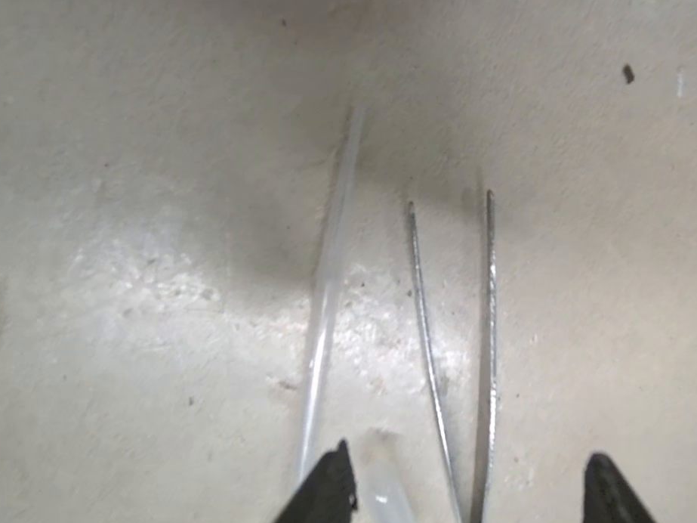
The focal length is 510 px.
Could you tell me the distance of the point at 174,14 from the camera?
0.348 ft

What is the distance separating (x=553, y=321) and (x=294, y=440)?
0.252 ft

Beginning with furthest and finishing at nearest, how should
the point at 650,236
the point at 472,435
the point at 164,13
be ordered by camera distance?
the point at 472,435, the point at 650,236, the point at 164,13

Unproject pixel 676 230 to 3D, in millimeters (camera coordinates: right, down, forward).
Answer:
(96, -8, 132)

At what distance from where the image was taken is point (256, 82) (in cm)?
11.2

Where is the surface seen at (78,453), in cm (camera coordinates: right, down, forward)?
(-6.0, 4.1, 14.4)

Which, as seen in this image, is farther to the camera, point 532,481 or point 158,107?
point 532,481

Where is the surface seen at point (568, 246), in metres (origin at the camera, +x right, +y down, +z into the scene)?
(0.061, -0.004, 0.131)

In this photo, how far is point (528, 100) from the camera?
11.5 centimetres

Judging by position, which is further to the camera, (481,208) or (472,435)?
(472,435)

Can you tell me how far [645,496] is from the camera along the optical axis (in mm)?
172

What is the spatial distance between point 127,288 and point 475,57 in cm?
9.2

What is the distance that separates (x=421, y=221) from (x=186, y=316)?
5.8 cm

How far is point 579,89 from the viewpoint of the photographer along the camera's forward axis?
114 millimetres

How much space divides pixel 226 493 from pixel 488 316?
81mm

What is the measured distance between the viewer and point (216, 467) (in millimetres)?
150

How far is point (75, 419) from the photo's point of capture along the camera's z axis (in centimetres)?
14.1

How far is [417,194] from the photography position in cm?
12.3

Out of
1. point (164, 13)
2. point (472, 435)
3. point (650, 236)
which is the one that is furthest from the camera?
point (472, 435)

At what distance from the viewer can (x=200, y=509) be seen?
154 mm

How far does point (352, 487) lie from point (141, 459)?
0.203ft

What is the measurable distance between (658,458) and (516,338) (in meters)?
0.08

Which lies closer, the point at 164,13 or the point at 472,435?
the point at 164,13
